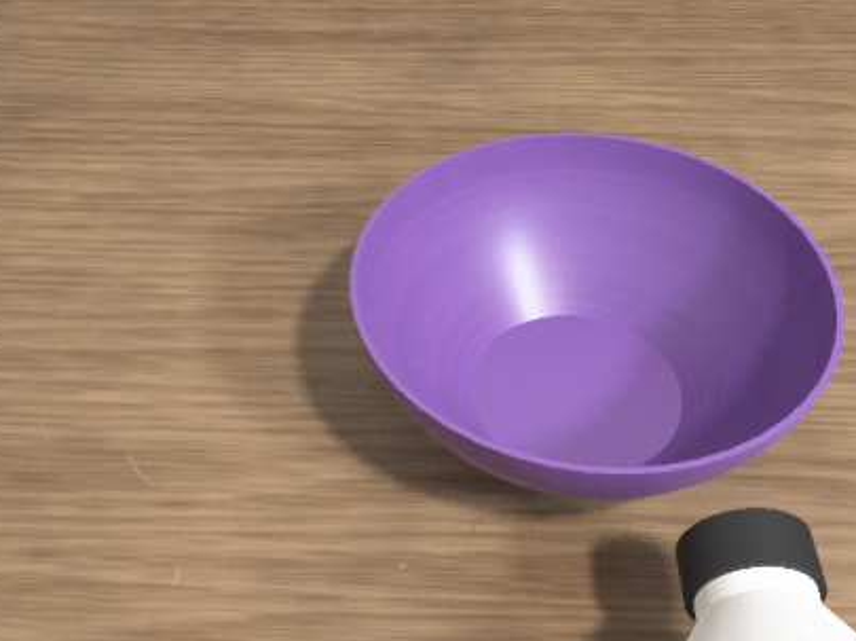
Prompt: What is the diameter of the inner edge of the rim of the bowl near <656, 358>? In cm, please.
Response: 12.5

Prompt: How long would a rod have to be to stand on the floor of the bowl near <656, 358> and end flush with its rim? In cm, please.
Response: 4.8

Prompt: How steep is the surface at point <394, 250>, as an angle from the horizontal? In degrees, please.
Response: 66

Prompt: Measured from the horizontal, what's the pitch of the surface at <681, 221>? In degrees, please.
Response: 61

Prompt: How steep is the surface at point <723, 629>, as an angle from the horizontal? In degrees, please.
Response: 51

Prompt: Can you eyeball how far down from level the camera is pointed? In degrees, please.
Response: 46

